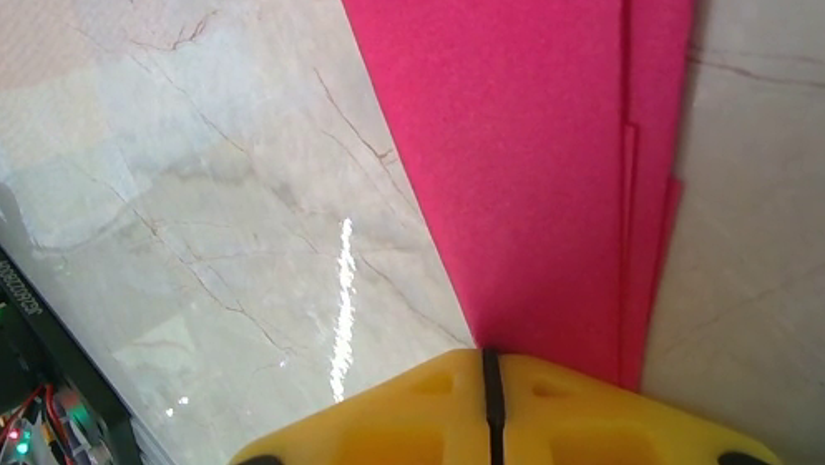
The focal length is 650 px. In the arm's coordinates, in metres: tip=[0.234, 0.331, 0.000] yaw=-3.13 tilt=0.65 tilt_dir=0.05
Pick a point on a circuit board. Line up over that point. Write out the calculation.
Circuit board: at (17, 401)
Going straight down, the gripper lands at: (506, 378)
Offset right in the image ≈ -0.294 m
Offset up in the image ≈ -0.193 m
Image right, in the arm's axes = (cos(yaw), sin(yaw)) = (cos(-3.13), sin(-3.13)) = (-1.000, -0.012)
Image up, in the arm's axes = (-sin(yaw), cos(yaw)) = (0.012, -1.000)
Move = offset right * image right + offset up * image up = -0.294 * (-1.000, -0.012) + (-0.193) * (0.012, -1.000) = (0.292, 0.197) m
Target = tip + move = (0.234, 0.331) + (0.292, 0.197) = (0.526, 0.528) m
Distance to move = sqrt(0.292^2 + 0.197^2) = 0.352 m
Already lined up (within 0.02 m)? 0.352 >= 0.02, so no
